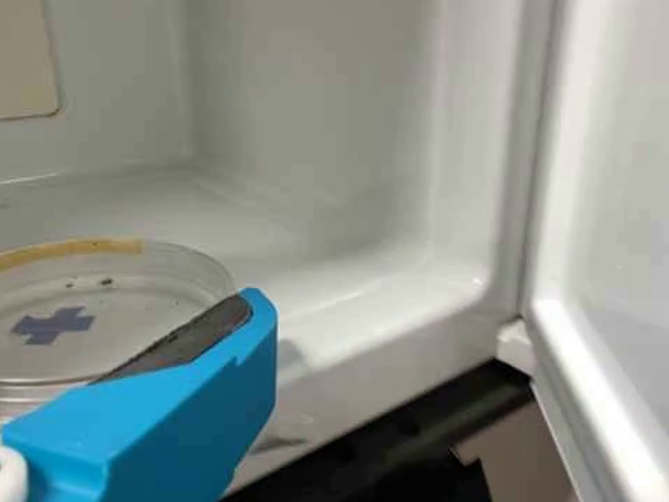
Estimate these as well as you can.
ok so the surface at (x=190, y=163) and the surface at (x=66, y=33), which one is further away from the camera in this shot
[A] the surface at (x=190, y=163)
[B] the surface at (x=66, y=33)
[A]
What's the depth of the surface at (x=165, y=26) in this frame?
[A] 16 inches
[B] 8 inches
[A]
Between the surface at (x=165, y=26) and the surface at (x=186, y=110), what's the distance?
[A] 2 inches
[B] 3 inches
[A]
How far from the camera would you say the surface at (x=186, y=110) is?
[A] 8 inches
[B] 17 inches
[B]
